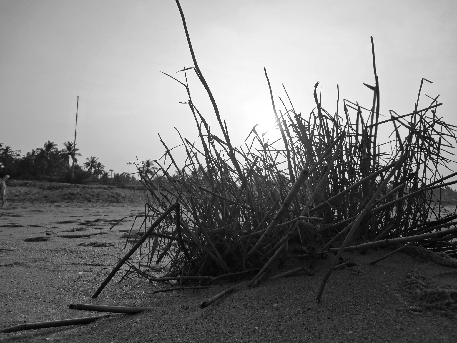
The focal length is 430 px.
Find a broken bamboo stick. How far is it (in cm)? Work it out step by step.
Location: (133, 250)
Edges: (92, 296), (173, 205)
Size in pixels = √((173 - 92)² + (296 - 205)²) = 122 px
Actual size ≈ 28.3 cm
Depth = focal length × actual size / size in pixels = 430 × 28.3 / 122 = 99.7 cm
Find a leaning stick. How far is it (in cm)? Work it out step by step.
Location: (357, 224)
Edges: (316, 298), (403, 153)
Size in pixels = √((403 - 316)² + (298 - 153)²) = 169 px
Actual size ≈ 33.6 cm
Depth = focal length × actual size / size in pixels = 430 × 33.6 / 169 = 85.5 cm
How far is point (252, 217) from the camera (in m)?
1.172
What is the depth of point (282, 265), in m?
1.117
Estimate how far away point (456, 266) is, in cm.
103.9
